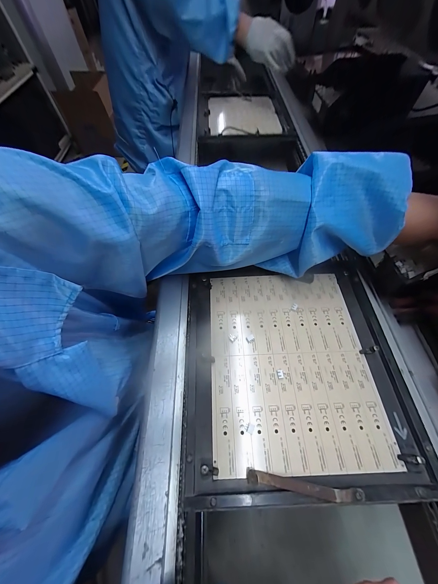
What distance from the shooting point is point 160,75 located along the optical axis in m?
0.701

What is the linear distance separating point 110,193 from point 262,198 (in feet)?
0.495

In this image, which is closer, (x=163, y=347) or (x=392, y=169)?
(x=392, y=169)

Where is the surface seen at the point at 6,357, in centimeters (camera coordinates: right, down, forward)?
(-14.5, 4.5, 14.9)

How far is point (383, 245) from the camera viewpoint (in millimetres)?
263

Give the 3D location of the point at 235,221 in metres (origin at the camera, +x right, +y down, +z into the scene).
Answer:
(0.019, -0.081, 0.245)

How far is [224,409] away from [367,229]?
0.278 metres

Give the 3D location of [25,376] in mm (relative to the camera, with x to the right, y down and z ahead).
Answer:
(-142, 62, 161)

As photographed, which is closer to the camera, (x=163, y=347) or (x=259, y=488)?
(x=259, y=488)

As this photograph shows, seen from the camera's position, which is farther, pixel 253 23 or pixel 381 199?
pixel 253 23

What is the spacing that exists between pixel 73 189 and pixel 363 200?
28.8 centimetres

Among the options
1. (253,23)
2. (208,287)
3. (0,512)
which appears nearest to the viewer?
(0,512)

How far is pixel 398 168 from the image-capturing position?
0.735 feet

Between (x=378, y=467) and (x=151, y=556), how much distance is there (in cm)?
24.5

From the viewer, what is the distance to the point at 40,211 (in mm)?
152

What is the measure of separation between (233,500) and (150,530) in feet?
0.274

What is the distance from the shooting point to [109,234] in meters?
0.183

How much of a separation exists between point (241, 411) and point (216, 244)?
20.5 centimetres

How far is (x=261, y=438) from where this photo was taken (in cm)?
25.5

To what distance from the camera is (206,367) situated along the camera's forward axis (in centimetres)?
29.4

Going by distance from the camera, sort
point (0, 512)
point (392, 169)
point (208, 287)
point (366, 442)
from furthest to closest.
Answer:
point (208, 287) → point (366, 442) → point (392, 169) → point (0, 512)

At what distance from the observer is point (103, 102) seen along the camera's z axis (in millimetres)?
1640

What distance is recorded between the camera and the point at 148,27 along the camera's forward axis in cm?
62.5
